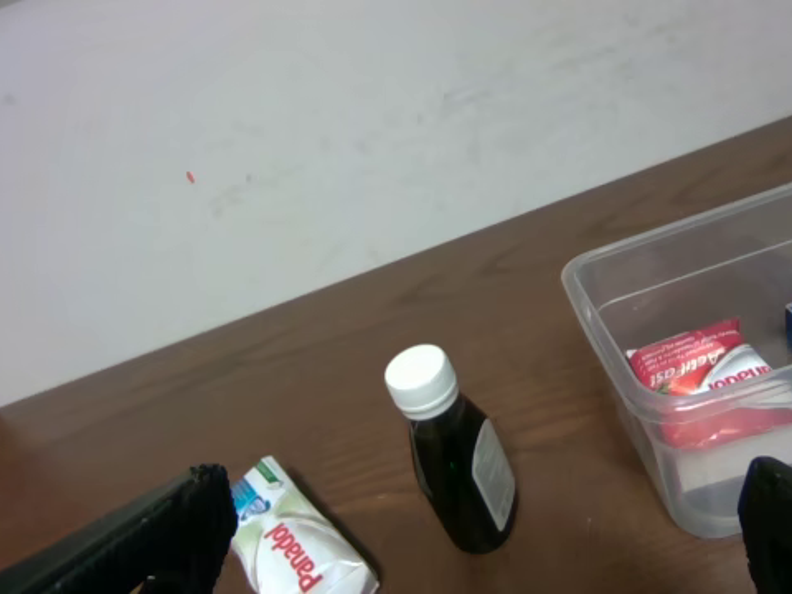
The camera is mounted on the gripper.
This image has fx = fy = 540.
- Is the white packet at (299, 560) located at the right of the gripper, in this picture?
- no
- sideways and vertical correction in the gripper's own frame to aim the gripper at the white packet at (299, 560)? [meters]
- left 0.089m; down 0.168m
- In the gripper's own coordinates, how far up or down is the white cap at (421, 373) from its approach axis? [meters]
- down 0.062m
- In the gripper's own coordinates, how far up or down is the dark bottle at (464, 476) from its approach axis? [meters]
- down 0.115m
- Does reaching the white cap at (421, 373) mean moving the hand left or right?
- left
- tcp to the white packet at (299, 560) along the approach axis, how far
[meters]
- approximately 0.115m
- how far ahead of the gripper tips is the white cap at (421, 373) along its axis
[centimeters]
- approximately 12.8cm
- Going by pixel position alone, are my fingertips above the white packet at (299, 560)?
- yes
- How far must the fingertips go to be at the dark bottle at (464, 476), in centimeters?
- approximately 16.5cm
